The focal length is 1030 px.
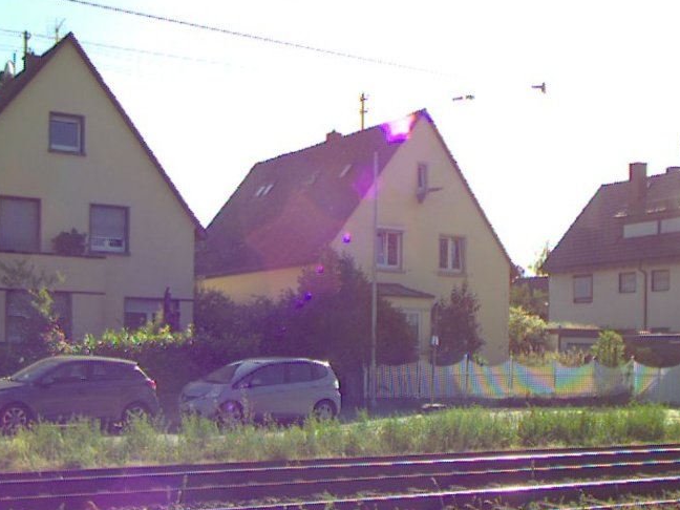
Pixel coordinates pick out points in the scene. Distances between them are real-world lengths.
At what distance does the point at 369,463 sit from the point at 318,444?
1052 millimetres

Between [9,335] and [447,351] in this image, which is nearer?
[9,335]

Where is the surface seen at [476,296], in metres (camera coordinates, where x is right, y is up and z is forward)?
(5.20, -1.57, 40.24)

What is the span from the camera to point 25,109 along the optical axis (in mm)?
30518

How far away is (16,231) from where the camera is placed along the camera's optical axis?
30.2m

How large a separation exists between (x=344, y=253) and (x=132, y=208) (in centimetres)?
679

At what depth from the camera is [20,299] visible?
94.9 ft

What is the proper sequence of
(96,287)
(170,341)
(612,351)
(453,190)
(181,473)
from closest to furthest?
(181,473), (170,341), (96,287), (612,351), (453,190)

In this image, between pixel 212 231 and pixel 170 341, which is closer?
pixel 170 341

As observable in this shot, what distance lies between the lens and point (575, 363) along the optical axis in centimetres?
3452

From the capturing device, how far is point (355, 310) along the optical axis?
2965cm

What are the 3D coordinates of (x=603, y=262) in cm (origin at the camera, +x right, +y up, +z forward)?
(1351, -49, 5456)

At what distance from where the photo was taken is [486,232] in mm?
40685

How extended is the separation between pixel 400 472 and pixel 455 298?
80.2 feet

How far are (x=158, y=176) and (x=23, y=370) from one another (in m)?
13.8

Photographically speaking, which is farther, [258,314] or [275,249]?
[275,249]

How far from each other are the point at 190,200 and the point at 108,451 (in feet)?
68.7

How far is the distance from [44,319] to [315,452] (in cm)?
1330

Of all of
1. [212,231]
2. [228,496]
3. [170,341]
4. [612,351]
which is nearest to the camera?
[228,496]

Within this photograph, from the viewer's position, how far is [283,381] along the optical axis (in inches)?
916

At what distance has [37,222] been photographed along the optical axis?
30420mm

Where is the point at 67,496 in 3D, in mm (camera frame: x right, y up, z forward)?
(-2652, -2249, 9718)

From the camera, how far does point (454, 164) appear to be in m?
40.0
